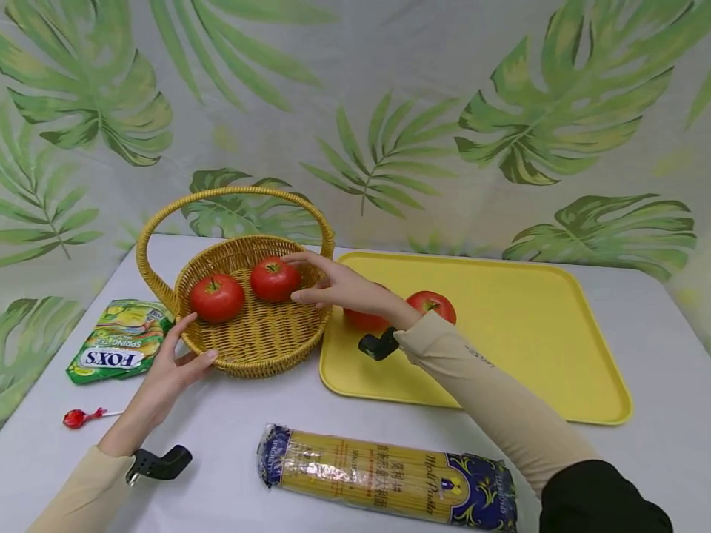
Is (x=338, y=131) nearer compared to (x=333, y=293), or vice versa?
(x=333, y=293)

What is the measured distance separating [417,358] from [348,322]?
218mm

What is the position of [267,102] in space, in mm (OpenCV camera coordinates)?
(-117, -245, 472)

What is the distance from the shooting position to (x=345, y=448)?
0.44 m

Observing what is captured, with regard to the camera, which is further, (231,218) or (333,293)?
(231,218)

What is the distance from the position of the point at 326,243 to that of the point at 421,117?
8.41 inches

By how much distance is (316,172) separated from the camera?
1.848 feet

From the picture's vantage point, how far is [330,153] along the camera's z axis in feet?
1.75

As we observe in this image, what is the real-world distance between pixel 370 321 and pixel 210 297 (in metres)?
0.26

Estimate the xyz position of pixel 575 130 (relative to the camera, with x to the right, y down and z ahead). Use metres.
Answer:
(0.277, -0.192, 0.486)

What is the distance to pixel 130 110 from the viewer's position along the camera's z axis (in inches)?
18.59

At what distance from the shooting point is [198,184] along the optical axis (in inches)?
23.64

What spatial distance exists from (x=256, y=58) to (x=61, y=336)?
53.3 centimetres

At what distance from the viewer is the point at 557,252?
69.2 cm

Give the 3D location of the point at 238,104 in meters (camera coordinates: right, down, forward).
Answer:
(-0.159, -0.246, 0.477)

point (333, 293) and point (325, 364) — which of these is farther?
point (325, 364)

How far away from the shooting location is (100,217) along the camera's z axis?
0.57m

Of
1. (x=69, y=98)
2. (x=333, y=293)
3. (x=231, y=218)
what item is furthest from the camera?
(x=231, y=218)

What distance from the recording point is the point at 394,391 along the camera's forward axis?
513mm

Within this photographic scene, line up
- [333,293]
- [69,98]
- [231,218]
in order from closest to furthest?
[333,293] < [69,98] < [231,218]

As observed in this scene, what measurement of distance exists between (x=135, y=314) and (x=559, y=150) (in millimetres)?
672

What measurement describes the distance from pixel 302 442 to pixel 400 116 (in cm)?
47.1

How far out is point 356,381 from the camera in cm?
51.4
